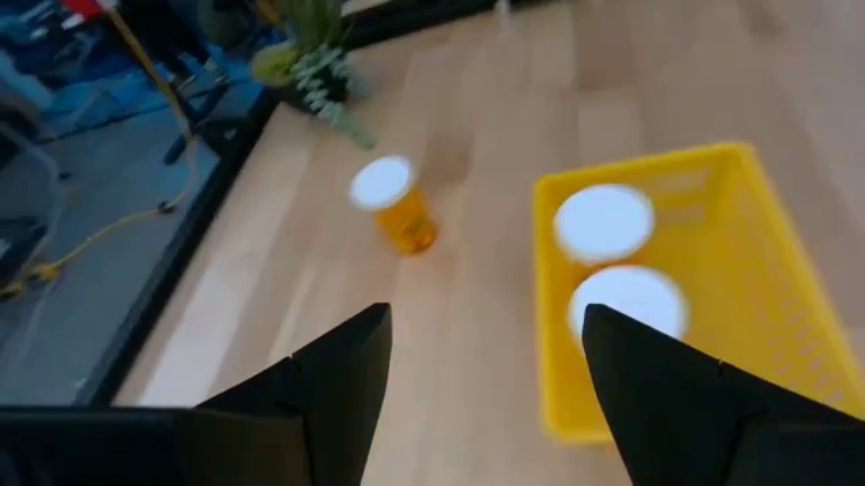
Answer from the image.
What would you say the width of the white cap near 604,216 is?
Approximately 1.9 inches
